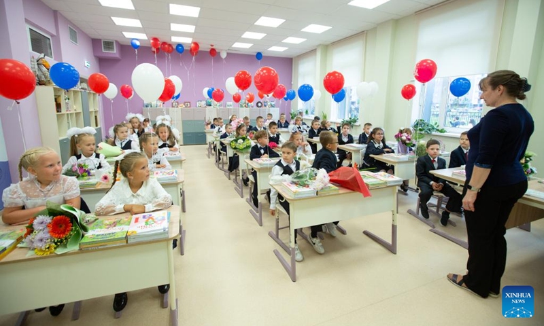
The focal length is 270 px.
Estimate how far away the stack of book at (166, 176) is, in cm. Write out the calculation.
Edge pixels: (153, 175), (177, 174)
Actual span ≈ 25.2 cm
Span in the image = √((177 − 153)² + (175 − 174)²) = 24 px
Depth = focal length × actual span ÷ span in the image = 270 × 25.2 ÷ 24 = 283.5 cm
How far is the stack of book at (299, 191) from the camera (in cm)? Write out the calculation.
Edge pixels: (282, 184), (316, 194)
Actual span ≈ 29.6 cm
Span in the image = √((316 − 282)² + (194 − 184)²) = 35 px
Depth = focal length × actual span ÷ span in the image = 270 × 29.6 ÷ 35 = 228.3 cm
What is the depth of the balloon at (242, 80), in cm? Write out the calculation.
Edge pixels: (243, 70), (243, 91)
Actual span ≈ 36.7 cm
Span in the image = 91 − 70 = 21 px
Depth = focal length × actual span ÷ span in the image = 270 × 36.7 ÷ 21 = 471.9 cm
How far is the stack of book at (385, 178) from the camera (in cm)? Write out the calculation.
Edge pixels: (371, 173), (401, 184)
Actual span ≈ 31.8 cm
Span in the image = √((401 − 371)² + (184 − 173)²) = 32 px
Depth = focal length × actual span ÷ span in the image = 270 × 31.8 ÷ 32 = 268.3 cm
